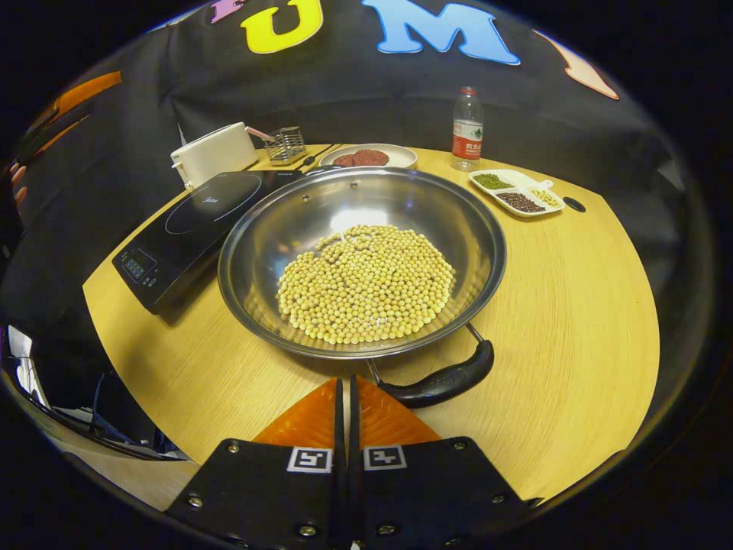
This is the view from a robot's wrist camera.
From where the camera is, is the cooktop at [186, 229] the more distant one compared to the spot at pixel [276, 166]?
No
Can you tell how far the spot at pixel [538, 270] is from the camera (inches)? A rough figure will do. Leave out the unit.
10
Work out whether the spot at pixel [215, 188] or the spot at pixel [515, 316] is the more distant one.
spot at pixel [215, 188]
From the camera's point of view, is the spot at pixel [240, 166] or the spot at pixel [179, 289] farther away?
spot at pixel [240, 166]
